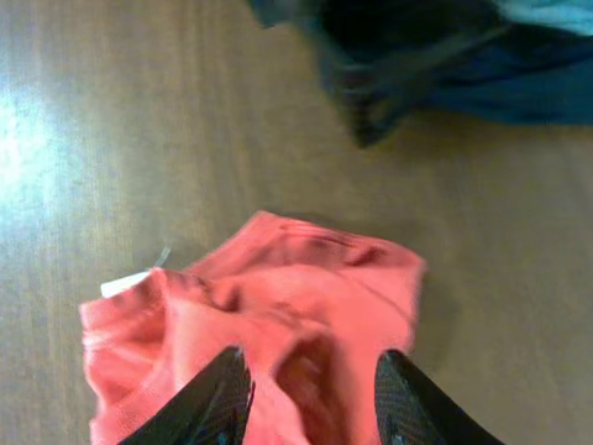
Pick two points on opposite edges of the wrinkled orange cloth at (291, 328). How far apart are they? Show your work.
Actual size ≈ 17.1 cm
Endpoints: (84, 327), (413, 329)
Size in pixels = √((413 - 84)² + (329 - 327)²) = 329 px
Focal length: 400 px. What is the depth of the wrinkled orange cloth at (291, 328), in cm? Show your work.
Distance from the camera = focal length × actual size / size in pixels = 400 × 17.1 / 329 = 20.8 cm
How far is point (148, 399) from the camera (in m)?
0.21
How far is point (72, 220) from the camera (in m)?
0.25
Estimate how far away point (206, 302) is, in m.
0.21
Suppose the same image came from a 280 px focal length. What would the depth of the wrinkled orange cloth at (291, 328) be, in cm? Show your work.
Distance from the camera = focal length × actual size / size in pixels = 280 × 17.1 / 329 = 14.6 cm
